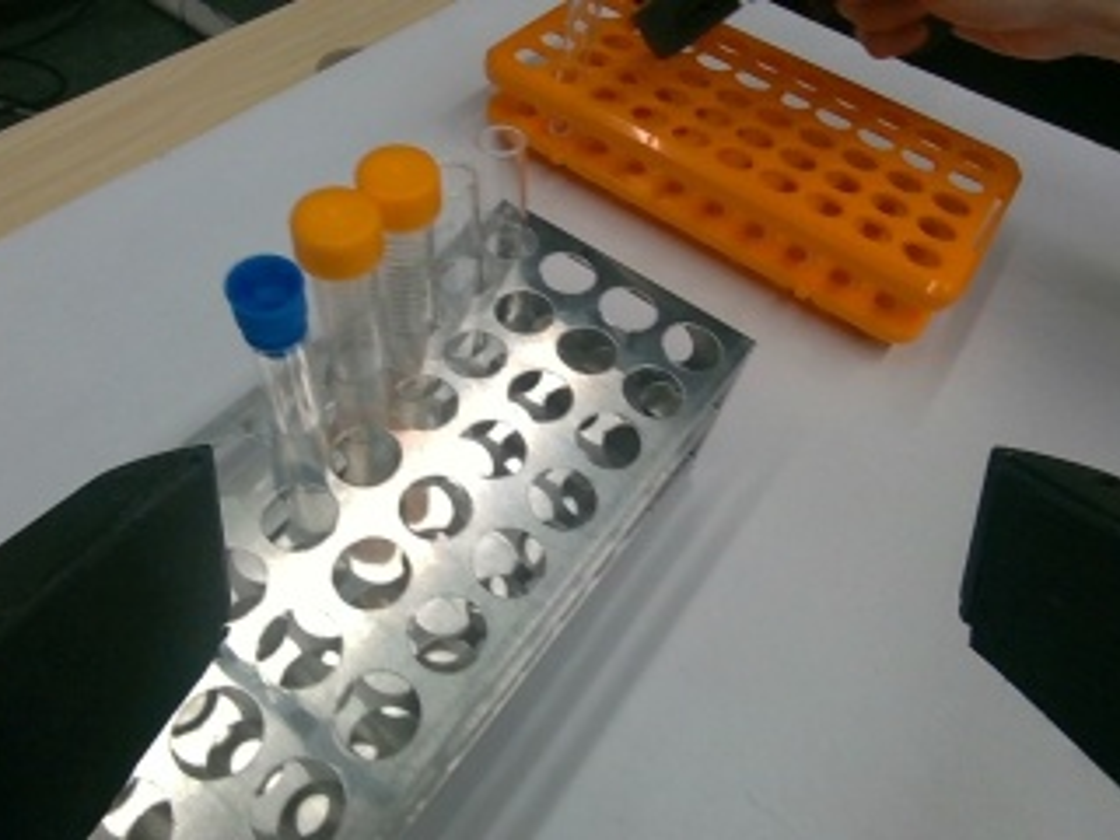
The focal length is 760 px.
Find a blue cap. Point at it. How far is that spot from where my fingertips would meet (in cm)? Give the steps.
Where the fingertips would meet: pixel (590, 470), depth ≈ 11.4 cm
Blue cap: pixel (264, 281), depth ≈ 16.0 cm
Ahead = object depth − fingertip depth = 16.0 − 11.4 = 4.6 cm
Right of the fingertips ≈ -6.5 cm
Down from the fingertips ≈ -3.7 cm
Total distance = √(ahead² + right² + down²) = √(4.6² + (-6.5)² + (-3.7)²) = 8.8 cm
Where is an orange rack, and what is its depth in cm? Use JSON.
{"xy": [796, 169], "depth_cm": 34.0}
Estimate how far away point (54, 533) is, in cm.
6.7
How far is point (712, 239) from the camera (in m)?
0.353
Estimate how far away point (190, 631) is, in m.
0.078
